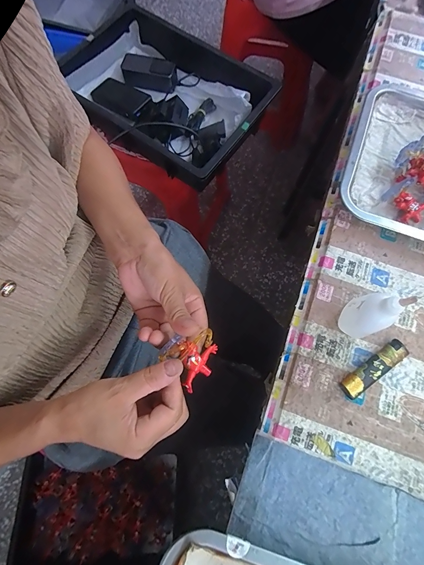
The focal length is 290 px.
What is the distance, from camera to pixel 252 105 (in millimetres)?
664

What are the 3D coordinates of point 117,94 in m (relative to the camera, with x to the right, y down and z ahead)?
(-0.238, -0.473, 0.724)

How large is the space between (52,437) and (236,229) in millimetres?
965

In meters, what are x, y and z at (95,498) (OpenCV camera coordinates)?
(-0.312, 0.579, 0.780)

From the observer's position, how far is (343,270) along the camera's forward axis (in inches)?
13.01

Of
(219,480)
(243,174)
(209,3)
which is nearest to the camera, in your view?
(219,480)

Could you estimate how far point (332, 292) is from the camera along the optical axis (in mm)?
323

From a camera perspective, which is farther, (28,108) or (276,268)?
(276,268)

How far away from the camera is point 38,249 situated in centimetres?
25.4

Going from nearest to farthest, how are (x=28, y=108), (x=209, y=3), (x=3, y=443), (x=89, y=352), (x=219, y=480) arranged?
(x=28, y=108) < (x=3, y=443) < (x=89, y=352) < (x=219, y=480) < (x=209, y=3)

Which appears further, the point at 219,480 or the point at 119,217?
the point at 219,480

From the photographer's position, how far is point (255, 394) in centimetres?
54.9

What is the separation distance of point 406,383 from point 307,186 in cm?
85.8

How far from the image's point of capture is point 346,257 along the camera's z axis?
0.335m

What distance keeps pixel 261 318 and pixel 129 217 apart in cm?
36.0

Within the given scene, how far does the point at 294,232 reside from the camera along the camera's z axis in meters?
1.094

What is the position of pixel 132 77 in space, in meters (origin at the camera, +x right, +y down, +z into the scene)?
(-0.196, -0.506, 0.714)

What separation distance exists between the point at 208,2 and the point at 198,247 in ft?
5.650

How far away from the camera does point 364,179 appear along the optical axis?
362 millimetres

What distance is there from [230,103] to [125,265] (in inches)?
23.17

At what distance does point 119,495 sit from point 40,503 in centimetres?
22.6

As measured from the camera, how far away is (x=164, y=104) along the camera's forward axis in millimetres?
654
